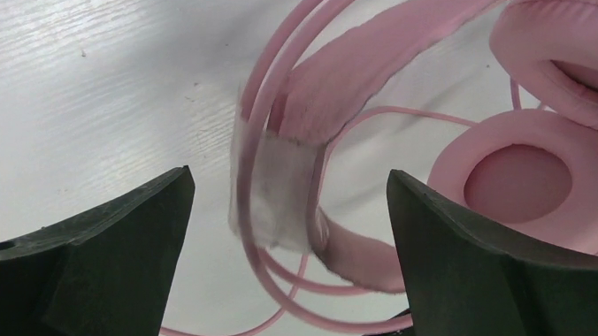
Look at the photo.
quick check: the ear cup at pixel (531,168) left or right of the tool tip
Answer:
right
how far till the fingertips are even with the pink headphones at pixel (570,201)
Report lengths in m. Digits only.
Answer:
0.008
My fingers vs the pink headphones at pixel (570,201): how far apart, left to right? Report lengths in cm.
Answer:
right: 13.0
